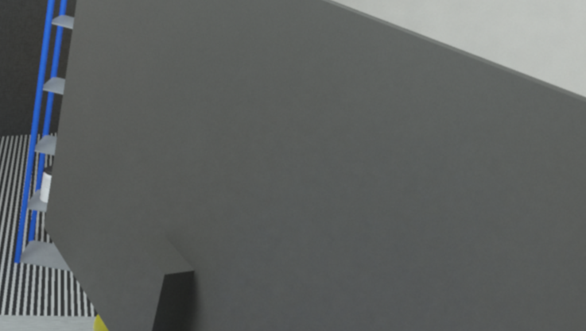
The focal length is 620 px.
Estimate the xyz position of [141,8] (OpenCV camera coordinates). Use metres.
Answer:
(-0.130, -0.135, 0.533)

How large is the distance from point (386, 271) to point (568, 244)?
0.326ft

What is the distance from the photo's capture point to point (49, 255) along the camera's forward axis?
2.525 m

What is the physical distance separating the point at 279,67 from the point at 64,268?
2317 millimetres

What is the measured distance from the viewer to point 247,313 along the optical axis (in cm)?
41.6

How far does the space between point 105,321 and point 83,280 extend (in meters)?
0.064

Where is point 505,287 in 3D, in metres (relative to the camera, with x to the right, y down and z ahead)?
(0.092, 0.053, 0.266)

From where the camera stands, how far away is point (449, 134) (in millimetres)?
288

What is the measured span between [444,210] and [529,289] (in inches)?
2.10

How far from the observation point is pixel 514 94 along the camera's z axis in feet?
0.860

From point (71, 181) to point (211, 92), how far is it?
287 millimetres

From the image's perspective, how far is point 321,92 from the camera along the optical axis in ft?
1.170

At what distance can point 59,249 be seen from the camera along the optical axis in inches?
27.41

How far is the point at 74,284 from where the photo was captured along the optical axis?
2.399 metres

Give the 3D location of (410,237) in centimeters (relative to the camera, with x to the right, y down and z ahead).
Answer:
(5.9, 3.6, 30.6)

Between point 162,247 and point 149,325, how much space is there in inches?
2.36

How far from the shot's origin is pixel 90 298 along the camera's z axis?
0.628 metres

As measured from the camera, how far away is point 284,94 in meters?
0.383
